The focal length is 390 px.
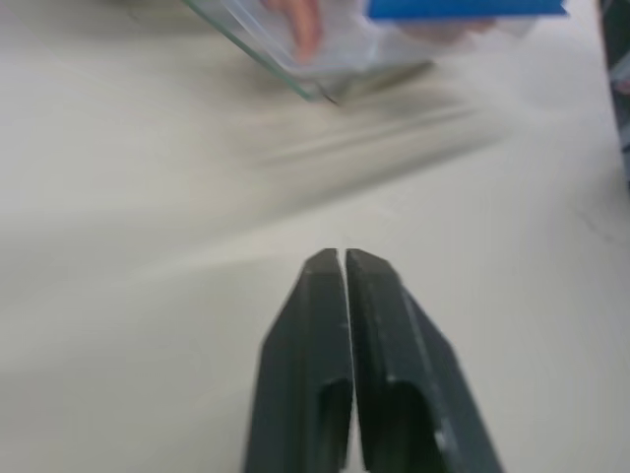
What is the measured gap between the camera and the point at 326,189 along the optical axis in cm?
16.2

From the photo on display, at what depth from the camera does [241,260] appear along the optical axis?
0.418 ft

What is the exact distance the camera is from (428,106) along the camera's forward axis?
0.719ft

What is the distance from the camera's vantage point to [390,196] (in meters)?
0.17

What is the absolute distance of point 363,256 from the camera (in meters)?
0.09

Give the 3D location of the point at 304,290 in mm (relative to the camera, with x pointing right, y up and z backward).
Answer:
(-2, -10, -75)

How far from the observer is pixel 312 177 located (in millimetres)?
163

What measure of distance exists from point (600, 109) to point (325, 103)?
22.8 cm

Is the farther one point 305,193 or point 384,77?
point 384,77

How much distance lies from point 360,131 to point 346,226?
6.2 centimetres

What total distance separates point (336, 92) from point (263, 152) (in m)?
0.06

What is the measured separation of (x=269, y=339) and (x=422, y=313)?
0.094 ft

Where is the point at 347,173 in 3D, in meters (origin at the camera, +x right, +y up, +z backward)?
(0.014, 0.028, -0.171)

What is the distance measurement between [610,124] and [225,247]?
0.30 m

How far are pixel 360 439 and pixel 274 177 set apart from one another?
0.11 meters

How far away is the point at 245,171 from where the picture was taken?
155mm

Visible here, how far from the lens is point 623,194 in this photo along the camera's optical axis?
0.23m

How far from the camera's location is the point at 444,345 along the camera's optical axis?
68 millimetres

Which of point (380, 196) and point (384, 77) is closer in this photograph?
point (380, 196)

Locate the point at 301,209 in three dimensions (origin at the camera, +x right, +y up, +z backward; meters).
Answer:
(-0.005, 0.011, -0.152)
